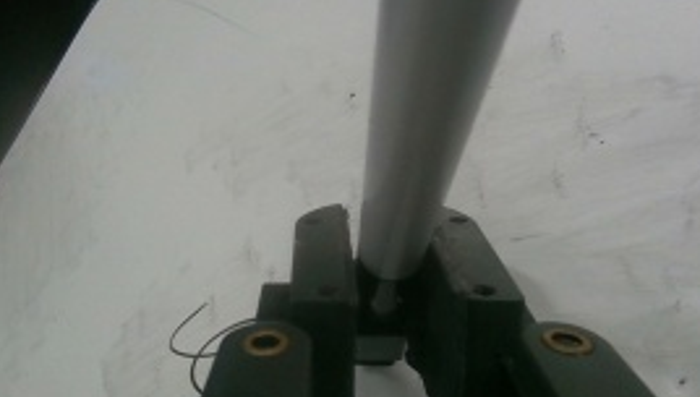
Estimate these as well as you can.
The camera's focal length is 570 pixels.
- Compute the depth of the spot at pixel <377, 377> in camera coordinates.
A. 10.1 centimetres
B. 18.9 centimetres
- A.
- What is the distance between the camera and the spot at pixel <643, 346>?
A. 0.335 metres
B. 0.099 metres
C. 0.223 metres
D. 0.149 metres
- B.
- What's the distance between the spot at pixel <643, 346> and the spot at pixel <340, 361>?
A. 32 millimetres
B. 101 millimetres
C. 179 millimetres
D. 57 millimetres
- D.
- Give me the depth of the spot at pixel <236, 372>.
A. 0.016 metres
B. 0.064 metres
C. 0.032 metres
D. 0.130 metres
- B.
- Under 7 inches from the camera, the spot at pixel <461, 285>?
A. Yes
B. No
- A.
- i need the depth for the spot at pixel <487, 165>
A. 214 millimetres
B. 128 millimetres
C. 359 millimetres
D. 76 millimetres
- B.
